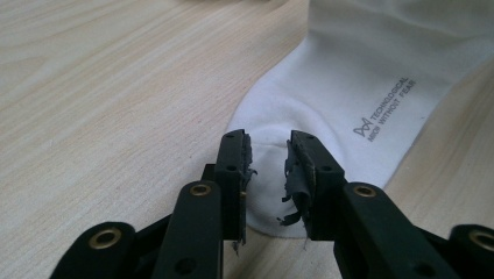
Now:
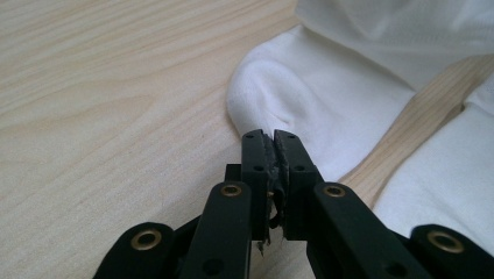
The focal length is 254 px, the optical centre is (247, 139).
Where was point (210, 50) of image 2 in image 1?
[104, 15]
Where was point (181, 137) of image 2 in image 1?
[72, 88]
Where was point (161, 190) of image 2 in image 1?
[50, 132]
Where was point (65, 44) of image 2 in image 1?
out of view
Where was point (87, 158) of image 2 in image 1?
out of view
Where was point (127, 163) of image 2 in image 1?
[17, 114]
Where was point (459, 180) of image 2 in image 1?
[327, 96]
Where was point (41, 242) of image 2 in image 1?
out of view
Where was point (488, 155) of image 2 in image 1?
[354, 75]
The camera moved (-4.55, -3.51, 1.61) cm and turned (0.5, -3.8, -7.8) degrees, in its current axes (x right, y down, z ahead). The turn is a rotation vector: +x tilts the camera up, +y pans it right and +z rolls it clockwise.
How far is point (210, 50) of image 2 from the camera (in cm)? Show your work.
Same point in image 1: (104, 15)
Lens distortion: small
Corrected for the turn = (104, 15) rotated by (-0.5, 3.8, 7.8) degrees = (143, 5)
Disparity in x = 143 - 210 = -67 px
Pixels from centre = 143 - 247 = -104 px
Depth = (focal length * move right - pixels from centre * move ahead) / disparity = (254 * (-4.55) - (-104) * 1.61) / (-67) = (-1155.7 - (-167.44)) / (-67) = -988.26 / (-67) = 14.8 cm
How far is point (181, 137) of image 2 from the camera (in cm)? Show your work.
Same point in image 1: (72, 88)
Lens distortion: small
Corrected for the turn = (72, 88) rotated by (-0.5, 3.8, 7.8) degrees = (104, 71)
Disparity in x = 104 - 181 = -77 px
Pixels from centre = 104 - 247 = -143 px
Depth = (focal length * move right - pixels from centre * move ahead) / disparity = (254 * (-4.55) - (-143) * 1.61) / (-77) = (-1155.7 - (-230.23)) / (-77) = -925.47 / (-77) = 12.0 cm
